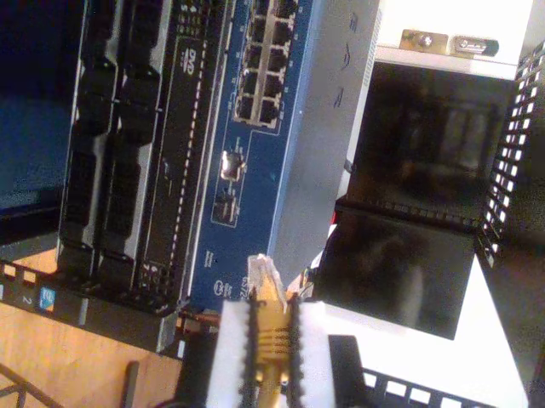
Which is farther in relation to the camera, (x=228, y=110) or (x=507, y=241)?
(x=507, y=241)

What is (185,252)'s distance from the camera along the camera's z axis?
311 millimetres

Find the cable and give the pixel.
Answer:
(269, 326)

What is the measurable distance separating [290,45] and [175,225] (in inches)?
4.86

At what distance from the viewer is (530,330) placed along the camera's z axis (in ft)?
1.007

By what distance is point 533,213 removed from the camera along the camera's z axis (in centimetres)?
37.5

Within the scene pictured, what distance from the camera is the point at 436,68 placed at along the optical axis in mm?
2482

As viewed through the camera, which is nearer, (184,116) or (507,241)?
(184,116)

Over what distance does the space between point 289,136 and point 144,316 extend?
0.134 meters

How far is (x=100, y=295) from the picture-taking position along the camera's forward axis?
1.029 ft

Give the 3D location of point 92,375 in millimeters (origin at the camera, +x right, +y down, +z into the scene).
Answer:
(-599, 559, 1682)

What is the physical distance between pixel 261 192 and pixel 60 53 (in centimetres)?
29.0

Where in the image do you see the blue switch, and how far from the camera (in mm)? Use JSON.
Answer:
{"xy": [247, 152], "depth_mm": 302}

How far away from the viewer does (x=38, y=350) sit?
53.94 inches

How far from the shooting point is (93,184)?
1.031 feet

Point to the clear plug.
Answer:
(262, 270)

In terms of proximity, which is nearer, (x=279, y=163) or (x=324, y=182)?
(x=279, y=163)

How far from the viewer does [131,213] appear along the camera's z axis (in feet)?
1.022

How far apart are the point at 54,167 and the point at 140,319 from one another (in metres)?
0.268

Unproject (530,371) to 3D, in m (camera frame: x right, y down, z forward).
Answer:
(0.137, 0.092, 0.284)
